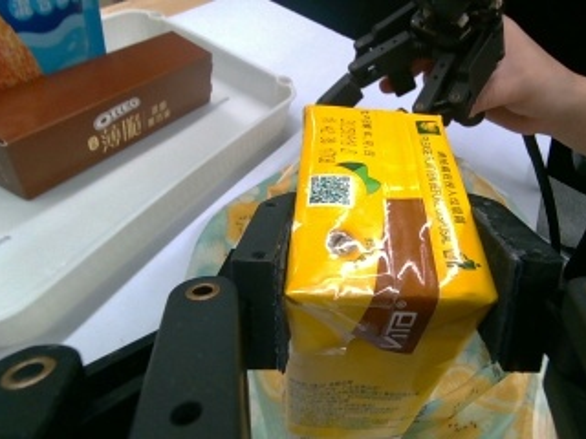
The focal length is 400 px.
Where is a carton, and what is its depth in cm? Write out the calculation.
Location: (392, 291)
Edges: (288, 270), (490, 276)
Size in the image = sqrt((490 - 288)**2 + (276 - 270)**2) = 202 px
True size ~ 4.1 cm
Depth = focal length * true size / size in the image = 400 * 4.1 / 202 = 8.1 cm
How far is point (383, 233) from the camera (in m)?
0.09
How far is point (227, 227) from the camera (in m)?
0.27
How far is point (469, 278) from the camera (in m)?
0.08
